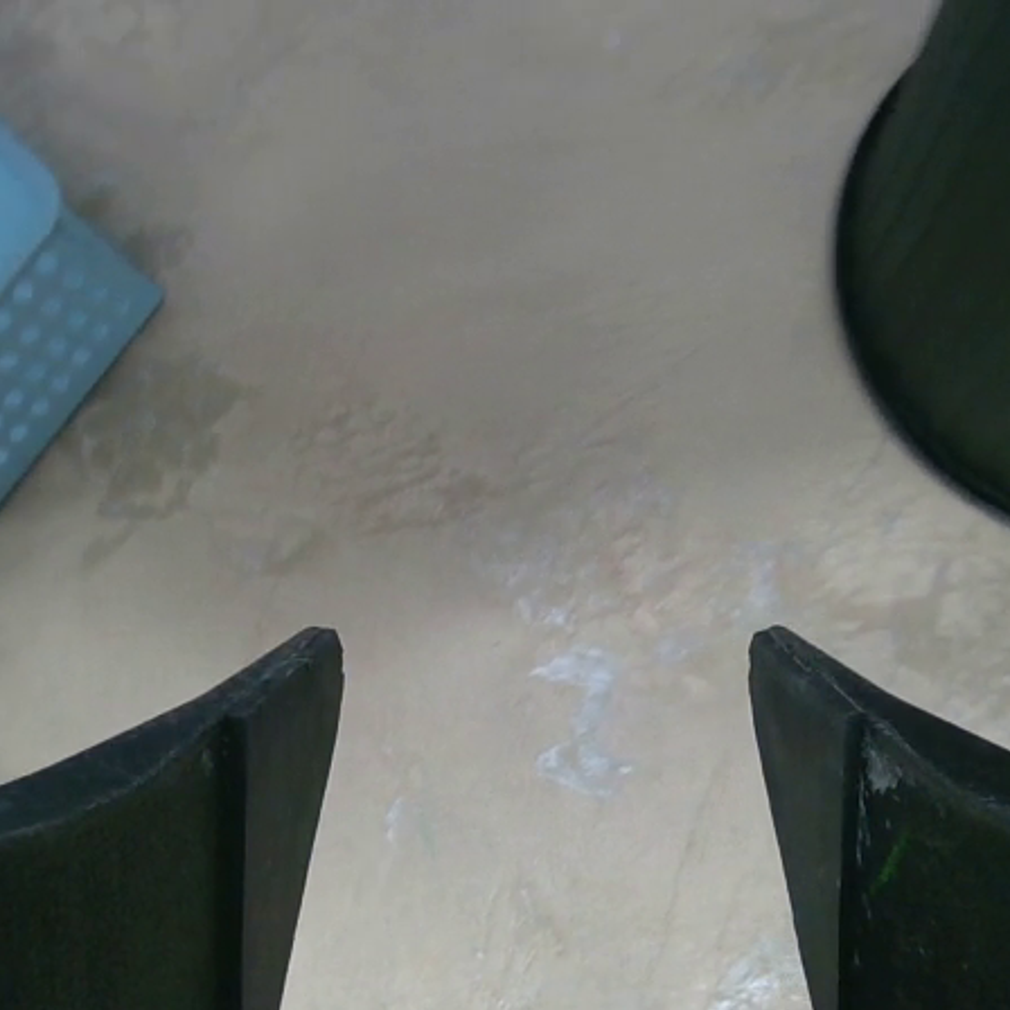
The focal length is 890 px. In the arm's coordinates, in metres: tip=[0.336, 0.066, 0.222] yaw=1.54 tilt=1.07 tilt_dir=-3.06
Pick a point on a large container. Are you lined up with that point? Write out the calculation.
Large container: at (3, 321)
Going straight down, the gripper lands at: (663, 678)
Error right in the image ≈ -0.254 m
Error up in the image ≈ 0.142 m
Image right, in the arm's axes = (cos(yaw), sin(yaw)) = (cos(1.54), sin(1.54)) = (0.031, 1.000)
Image up, in the arm's axes = (-sin(yaw), cos(yaw)) = (-1.000, 0.031)
Move = error right * image right + error up * image up = -0.254 * (0.031, 1.000) + 0.142 * (-1.000, 0.031) = (-0.150, -0.250) m
New position = tip + move = (0.336, 0.066) + (-0.150, -0.250) = (0.186, -0.184) m
Distance to move = sqrt((-0.150)^2 + (-0.250)^2) = 0.292 m
Lined up (within 0.02 m)? 0.292 >= 0.02, so no
